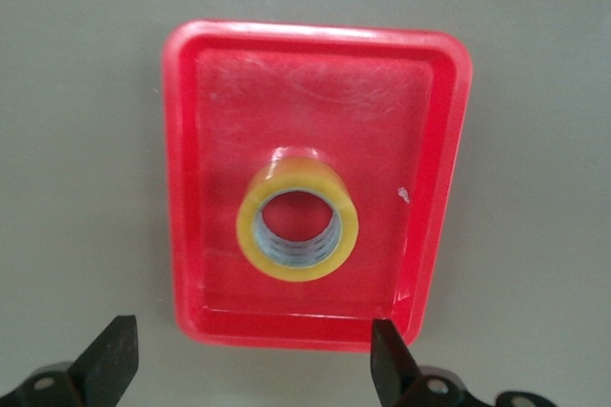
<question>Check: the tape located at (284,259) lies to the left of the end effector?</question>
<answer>Nope.</answer>
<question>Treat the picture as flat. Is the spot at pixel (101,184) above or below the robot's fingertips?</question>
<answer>Above.</answer>
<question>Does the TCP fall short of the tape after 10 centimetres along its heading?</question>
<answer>Yep.</answer>
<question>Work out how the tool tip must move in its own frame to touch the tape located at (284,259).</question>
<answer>Right 1.4 centimetres, then down 4.1 centimetres, then forward 22.3 centimetres.</answer>
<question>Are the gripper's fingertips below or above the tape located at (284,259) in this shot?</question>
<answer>Below.</answer>
